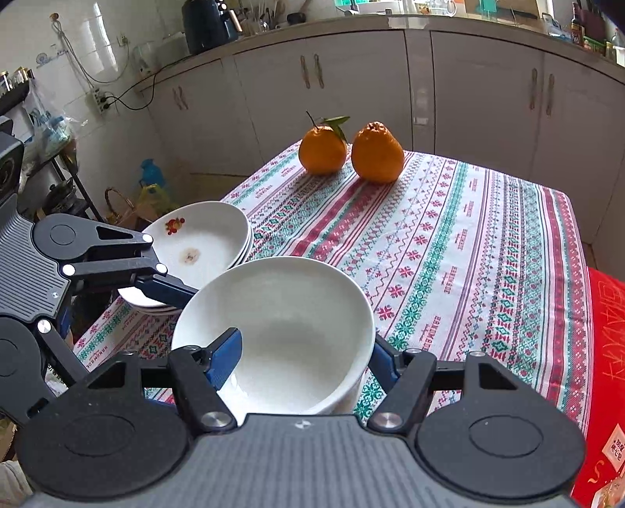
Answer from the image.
Query: Which sits in front relative to the camera, pixel (95, 245) or pixel (117, 326)? Answer in a sentence.
Result: Pretty sure it's pixel (95, 245).
Query: Of the white bowl near (281, 332) and pixel (448, 44), which sits deeper in the scene? Tell me briefly.
Result: Pixel (448, 44).
Query: How far does pixel (431, 301) lie from the point of view of this shot? In centimeters, please. Tell me briefly.
Result: 26.6 cm.
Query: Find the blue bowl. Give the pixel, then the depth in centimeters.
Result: I can't find the blue bowl in this picture.
Query: Is a striped tablecloth visible? Return a boolean.
Result: true
